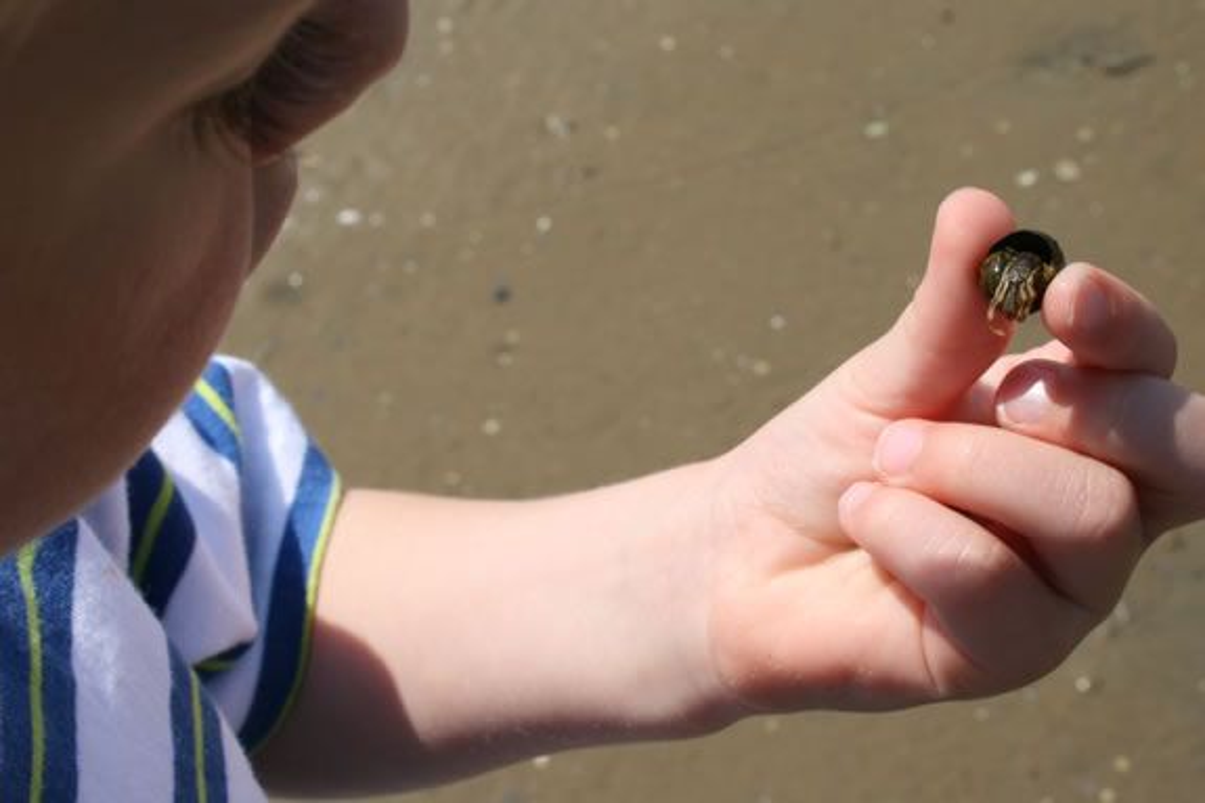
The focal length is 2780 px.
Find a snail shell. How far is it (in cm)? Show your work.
Pixel: (1019, 273)
Opposite edges: (988, 323), (1044, 233)
Size in the image = sqrt((1044 - 988)^2 + (323 - 233)^2) = 106 px
Actual size ≈ 1.9 cm
Distance from the camera = focal length * actual size / size in the image = 2780 * 1.9 / 106 = 49.8 cm
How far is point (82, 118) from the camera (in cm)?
41.4
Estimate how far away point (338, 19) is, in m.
0.45
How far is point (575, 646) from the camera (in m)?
0.58
